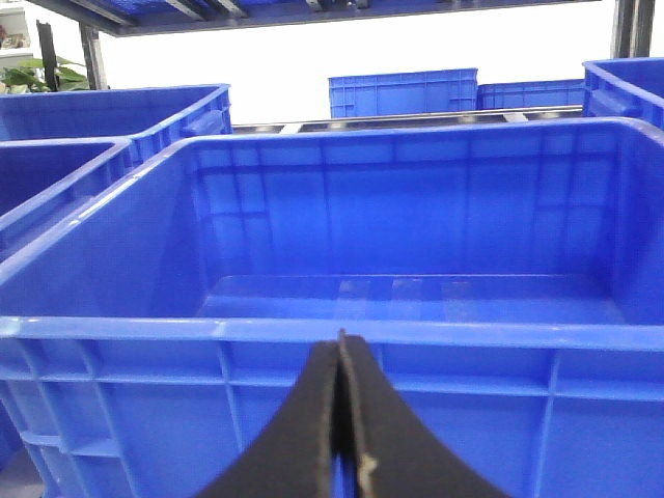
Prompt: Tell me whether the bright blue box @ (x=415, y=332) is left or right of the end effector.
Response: right

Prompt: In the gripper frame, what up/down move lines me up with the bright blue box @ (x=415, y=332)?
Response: 38 mm down

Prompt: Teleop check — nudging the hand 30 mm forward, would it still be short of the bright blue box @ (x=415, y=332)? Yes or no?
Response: yes

